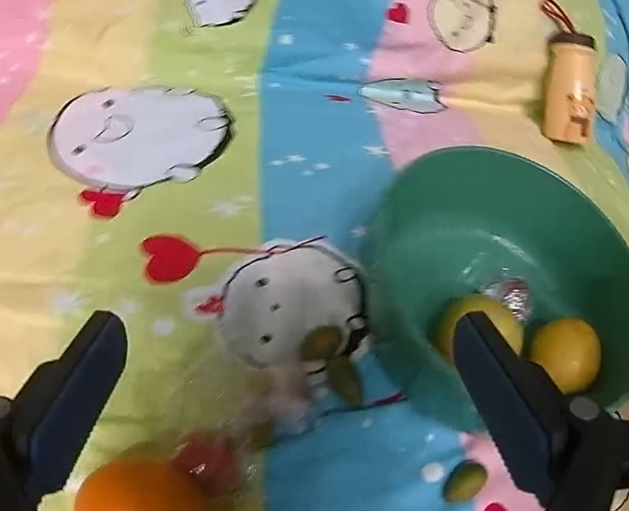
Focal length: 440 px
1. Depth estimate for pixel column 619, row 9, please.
0.483m
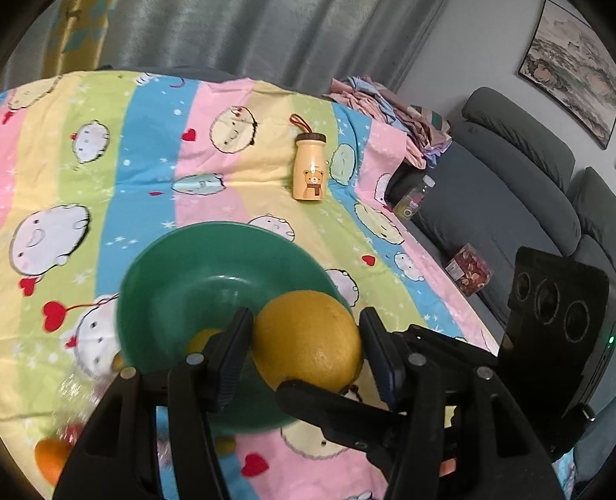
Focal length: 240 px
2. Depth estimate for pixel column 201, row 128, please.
0.359m
